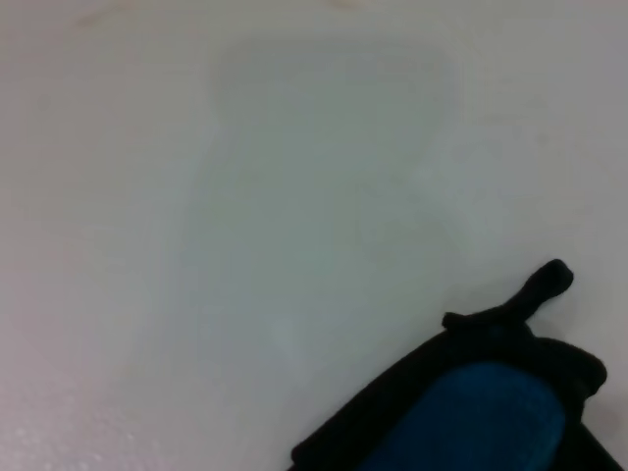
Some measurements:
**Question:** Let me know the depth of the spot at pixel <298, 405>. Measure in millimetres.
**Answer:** 204 mm

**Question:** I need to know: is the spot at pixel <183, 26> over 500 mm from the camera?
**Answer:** No

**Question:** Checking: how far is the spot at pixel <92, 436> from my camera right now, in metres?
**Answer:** 0.196 m

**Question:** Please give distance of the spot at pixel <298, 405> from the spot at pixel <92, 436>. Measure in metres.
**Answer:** 0.068 m

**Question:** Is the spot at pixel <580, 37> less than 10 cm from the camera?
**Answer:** No

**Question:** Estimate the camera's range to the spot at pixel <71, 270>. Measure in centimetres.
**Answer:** 21.5 cm

